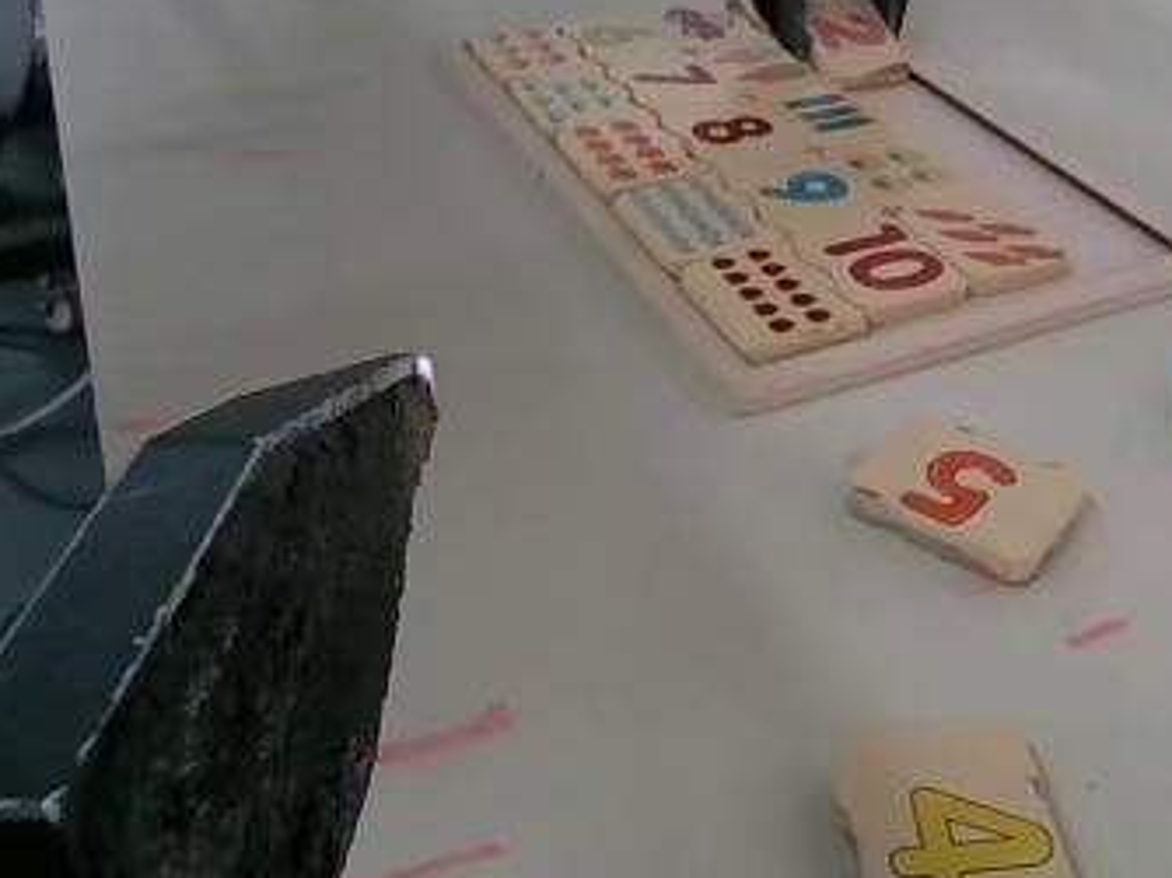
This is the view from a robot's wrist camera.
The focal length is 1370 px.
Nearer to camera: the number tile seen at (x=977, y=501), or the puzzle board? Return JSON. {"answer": "number tile"}
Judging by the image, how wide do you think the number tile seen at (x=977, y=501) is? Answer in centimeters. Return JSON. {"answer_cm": 3.6}
